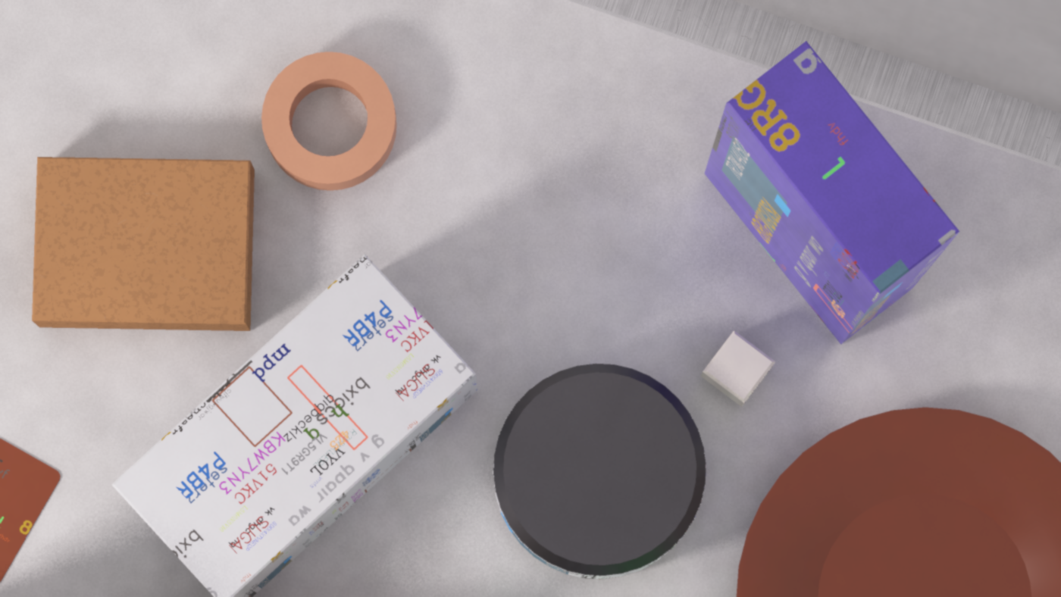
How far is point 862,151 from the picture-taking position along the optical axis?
4.562 ft

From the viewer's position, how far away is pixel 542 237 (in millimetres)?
1559

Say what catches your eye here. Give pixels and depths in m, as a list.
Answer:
- box (298, 433): 1.481 m

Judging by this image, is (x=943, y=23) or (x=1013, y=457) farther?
(x=943, y=23)

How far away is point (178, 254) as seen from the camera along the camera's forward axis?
1.532m

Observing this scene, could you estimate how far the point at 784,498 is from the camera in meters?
1.530

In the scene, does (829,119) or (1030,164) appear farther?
(1030,164)

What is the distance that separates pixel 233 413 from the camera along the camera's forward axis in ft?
4.863

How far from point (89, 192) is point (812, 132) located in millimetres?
316

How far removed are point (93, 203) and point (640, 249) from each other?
224 millimetres

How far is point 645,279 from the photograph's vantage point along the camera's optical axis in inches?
61.30

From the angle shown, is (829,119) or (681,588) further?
(681,588)

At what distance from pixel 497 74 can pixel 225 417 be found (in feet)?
0.636

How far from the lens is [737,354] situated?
60.39 inches

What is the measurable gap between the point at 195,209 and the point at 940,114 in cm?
103.1

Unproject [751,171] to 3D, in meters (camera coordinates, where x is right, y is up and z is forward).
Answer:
(0.084, 0.048, 1.451)

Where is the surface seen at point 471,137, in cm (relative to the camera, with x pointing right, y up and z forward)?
(-2.4, 6.6, 156.4)

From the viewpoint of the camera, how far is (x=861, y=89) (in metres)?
2.481
